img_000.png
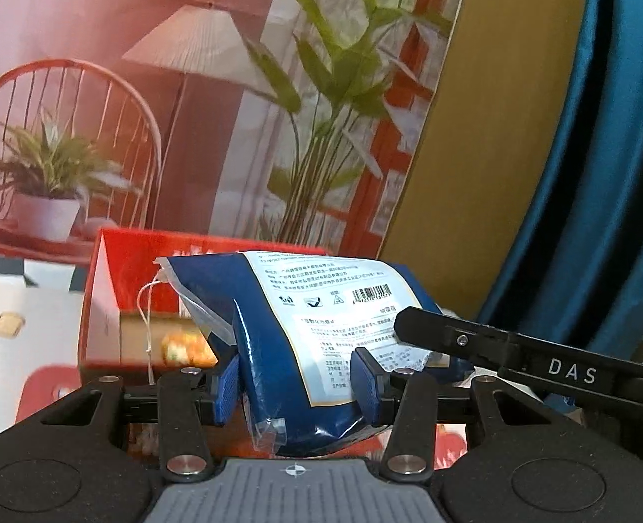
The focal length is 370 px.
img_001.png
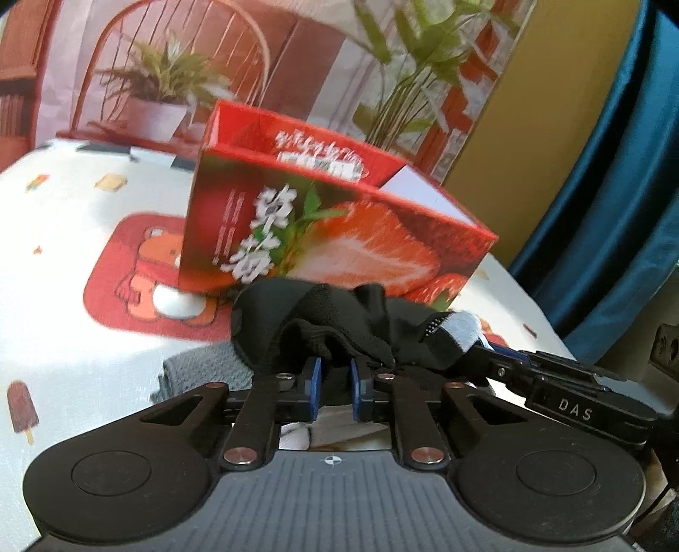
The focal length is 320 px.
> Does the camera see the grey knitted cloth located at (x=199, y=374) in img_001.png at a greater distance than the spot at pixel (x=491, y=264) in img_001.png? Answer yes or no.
no
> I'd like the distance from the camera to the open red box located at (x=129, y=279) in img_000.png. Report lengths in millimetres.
408 mm
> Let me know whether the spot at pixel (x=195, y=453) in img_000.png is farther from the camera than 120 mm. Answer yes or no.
no
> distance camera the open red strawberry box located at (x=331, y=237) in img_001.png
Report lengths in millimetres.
255 mm
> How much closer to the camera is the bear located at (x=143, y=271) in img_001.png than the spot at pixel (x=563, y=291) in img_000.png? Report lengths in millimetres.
323 mm
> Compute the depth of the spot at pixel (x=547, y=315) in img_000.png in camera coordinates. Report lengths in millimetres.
596 mm
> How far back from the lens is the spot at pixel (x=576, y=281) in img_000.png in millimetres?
546 mm
